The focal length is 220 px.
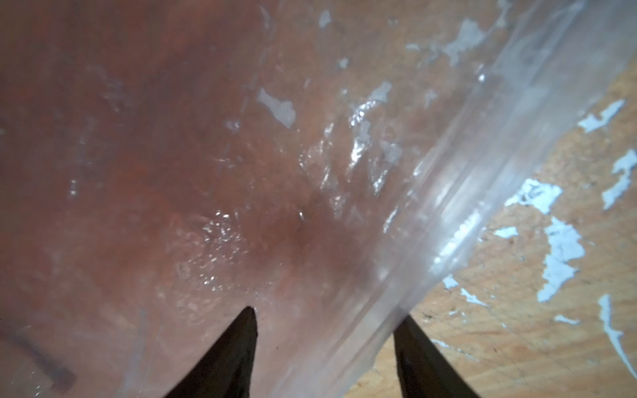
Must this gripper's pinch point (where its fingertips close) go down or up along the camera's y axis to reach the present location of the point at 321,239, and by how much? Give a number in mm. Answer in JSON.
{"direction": "up", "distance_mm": 29}

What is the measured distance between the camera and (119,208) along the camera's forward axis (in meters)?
0.126

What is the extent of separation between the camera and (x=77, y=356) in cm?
16.7

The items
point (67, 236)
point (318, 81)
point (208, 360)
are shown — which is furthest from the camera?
point (67, 236)

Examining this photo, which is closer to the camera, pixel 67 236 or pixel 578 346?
pixel 578 346

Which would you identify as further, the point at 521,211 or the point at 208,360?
the point at 521,211

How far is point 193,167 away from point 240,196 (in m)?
0.027

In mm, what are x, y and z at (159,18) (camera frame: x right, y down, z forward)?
(-70, -71, 96)

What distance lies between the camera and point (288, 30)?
90 millimetres

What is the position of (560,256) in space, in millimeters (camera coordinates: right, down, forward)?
(103, 26, 96)

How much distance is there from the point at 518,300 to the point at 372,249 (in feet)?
0.231

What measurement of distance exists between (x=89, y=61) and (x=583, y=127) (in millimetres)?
213

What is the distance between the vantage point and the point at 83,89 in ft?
0.362

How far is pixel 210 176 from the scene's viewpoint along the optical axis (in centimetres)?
11.2

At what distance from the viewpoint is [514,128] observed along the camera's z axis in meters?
0.087

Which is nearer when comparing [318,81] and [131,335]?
[318,81]

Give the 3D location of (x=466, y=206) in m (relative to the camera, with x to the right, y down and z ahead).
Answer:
(0.063, 0.005, 0.097)

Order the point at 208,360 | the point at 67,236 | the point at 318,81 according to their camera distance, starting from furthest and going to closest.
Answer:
the point at 67,236
the point at 318,81
the point at 208,360

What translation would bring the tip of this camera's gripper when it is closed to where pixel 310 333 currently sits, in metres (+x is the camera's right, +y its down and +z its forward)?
(-0.006, 0.024, 0.032)

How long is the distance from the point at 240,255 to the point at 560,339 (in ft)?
0.532

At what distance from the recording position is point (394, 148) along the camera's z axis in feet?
0.313

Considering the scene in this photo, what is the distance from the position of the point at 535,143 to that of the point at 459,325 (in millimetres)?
86

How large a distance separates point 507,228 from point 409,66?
3.03 inches

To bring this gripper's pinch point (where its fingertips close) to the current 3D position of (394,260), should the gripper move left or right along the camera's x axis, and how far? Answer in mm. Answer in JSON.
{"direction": "right", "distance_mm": 36}

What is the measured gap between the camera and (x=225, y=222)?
0.385 feet

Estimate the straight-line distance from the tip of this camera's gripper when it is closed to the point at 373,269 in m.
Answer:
0.034

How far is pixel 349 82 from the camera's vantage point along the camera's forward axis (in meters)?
0.092
